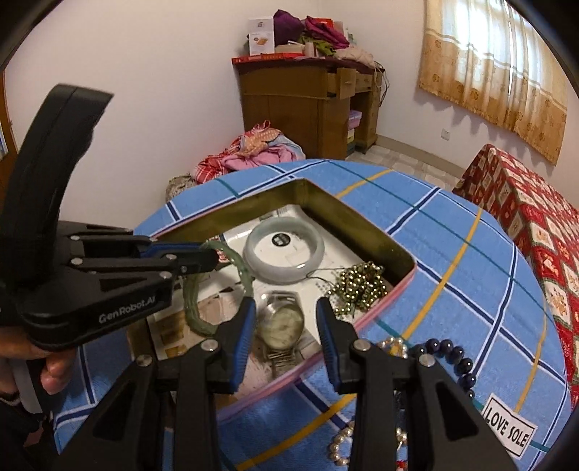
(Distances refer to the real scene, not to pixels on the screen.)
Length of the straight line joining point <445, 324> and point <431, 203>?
17.2 centimeters.
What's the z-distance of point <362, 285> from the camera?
16.4 centimeters.
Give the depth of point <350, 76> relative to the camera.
86.2 centimeters.
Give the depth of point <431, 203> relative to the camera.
24.6 centimeters.
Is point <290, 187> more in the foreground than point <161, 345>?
No.
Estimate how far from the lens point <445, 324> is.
14.6 centimeters.
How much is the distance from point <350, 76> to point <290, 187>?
109.6 centimeters.
